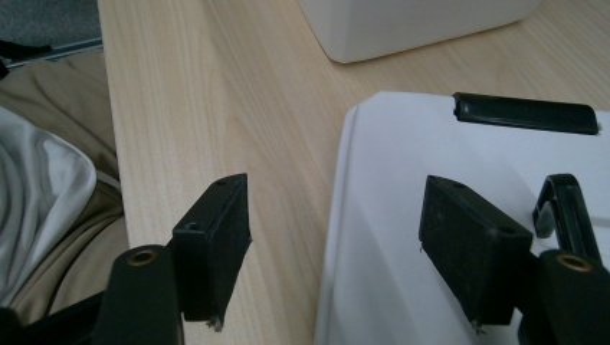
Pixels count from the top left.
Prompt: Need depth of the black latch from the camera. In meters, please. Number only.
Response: 0.158

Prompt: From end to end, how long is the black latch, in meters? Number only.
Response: 0.069

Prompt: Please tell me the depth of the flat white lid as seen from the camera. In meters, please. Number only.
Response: 0.156

